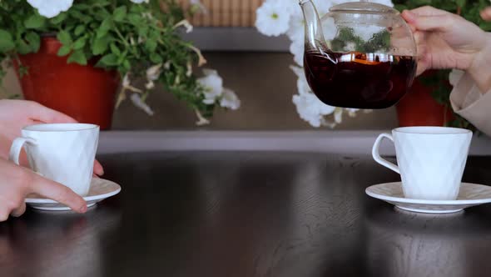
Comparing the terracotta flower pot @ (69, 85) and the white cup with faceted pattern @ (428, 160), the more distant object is the terracotta flower pot.
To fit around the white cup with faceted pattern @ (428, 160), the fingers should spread 10cm.
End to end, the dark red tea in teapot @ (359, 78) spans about 12cm.
